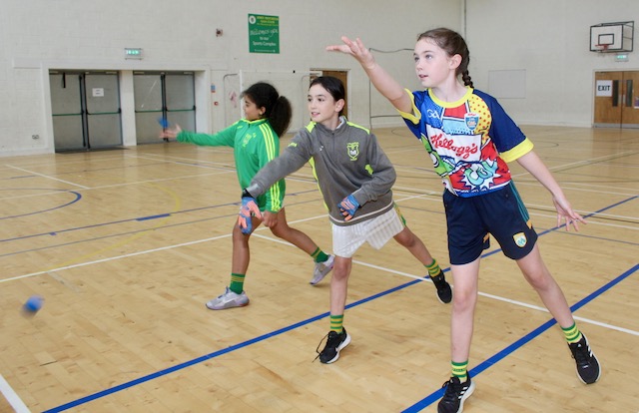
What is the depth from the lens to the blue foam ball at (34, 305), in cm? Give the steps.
Edge pixels: (23, 304), (42, 304)
True size across the line of sight ≈ 9.5 cm
Apparent size = 42 - 23 = 19 px
Focal length ≈ 600 px
Distance = focal length × true size / apparent size = 600 × 9.5 / 19 = 300.0 cm
